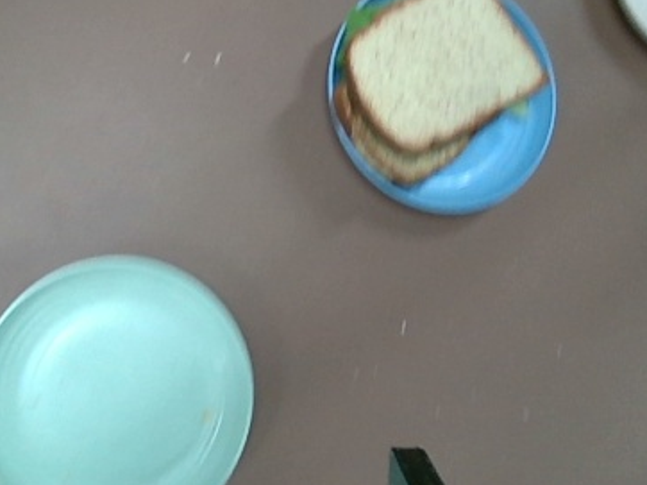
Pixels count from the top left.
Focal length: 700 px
side offset the sandwich located at (440,72) - right by 17.0 centimeters
the sandwich located at (440,72) up/down from approach axis (gripper frame) - up by 12.8 centimeters
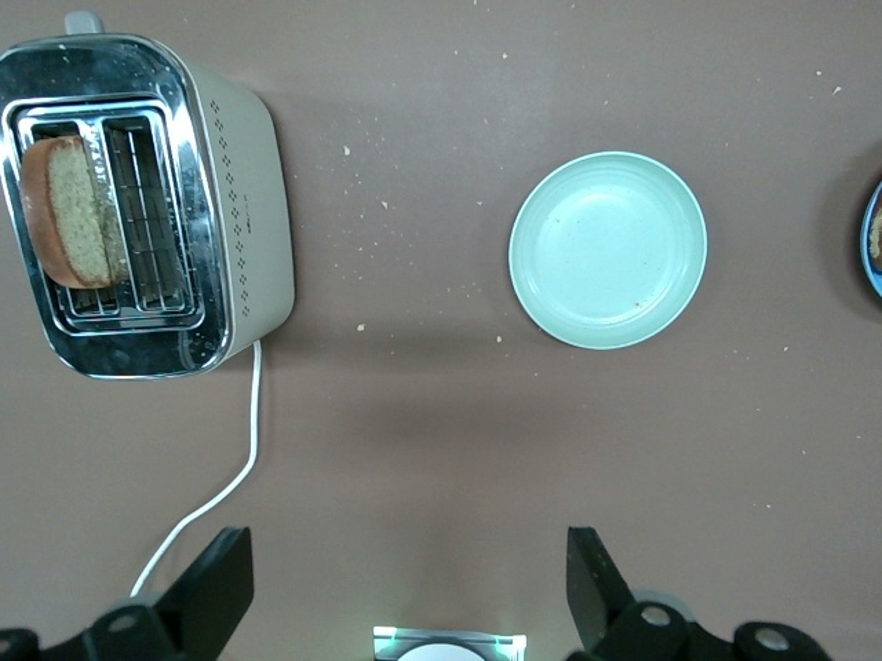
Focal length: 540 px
side offset the toaster located at (234,208) - left by 15.6 centimeters
the toaster located at (234,208) up/down from approach axis (gripper frame) - up by 14.0 centimeters
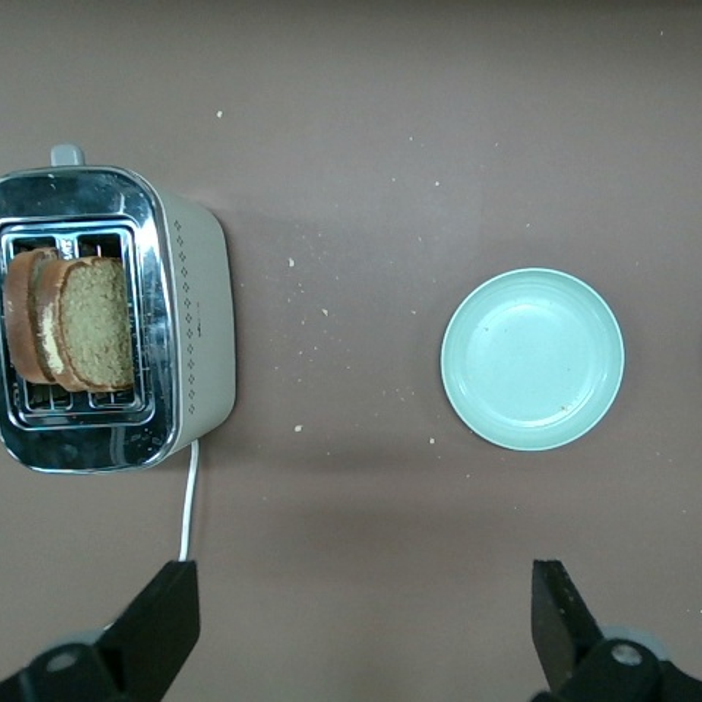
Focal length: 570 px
side offset the toaster located at (201,329) - left by 17.4 centimeters
the toaster located at (201,329) up/down from approach axis (gripper frame) - up by 5.6 centimeters
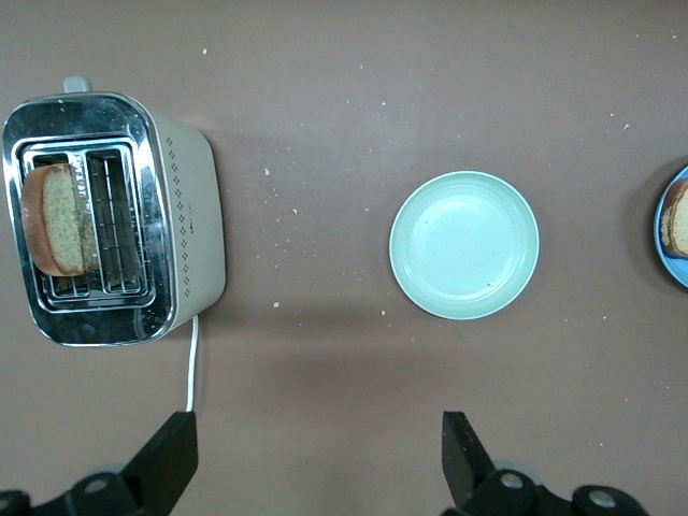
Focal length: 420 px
side offset the toaster located at (113,221) - left by 22.8 centimeters
the toaster located at (113,221) up/down from approach axis (gripper frame) - up by 8.1 centimeters
